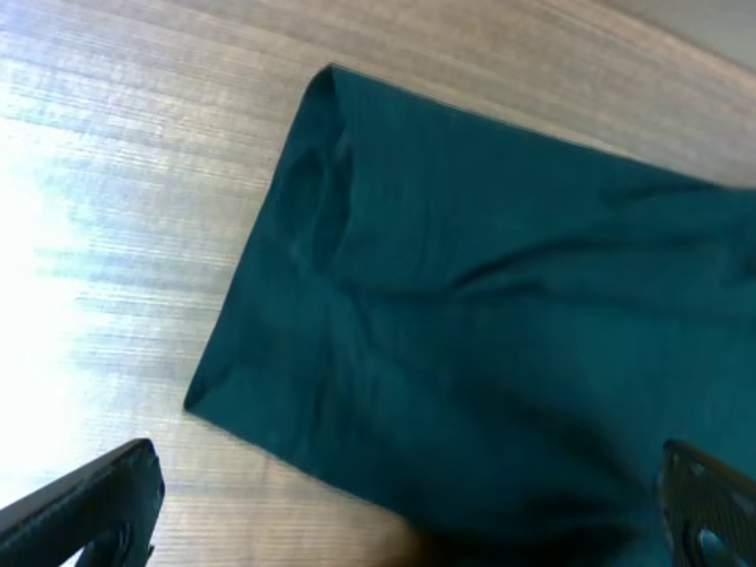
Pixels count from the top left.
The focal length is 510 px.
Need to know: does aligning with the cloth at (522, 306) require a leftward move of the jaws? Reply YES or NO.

NO

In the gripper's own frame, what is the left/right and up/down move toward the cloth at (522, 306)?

Move the gripper 6.6 cm right and 7.5 cm down.

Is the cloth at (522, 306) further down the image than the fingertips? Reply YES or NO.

NO.

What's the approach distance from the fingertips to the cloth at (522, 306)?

20.0 cm in the pointing direction.

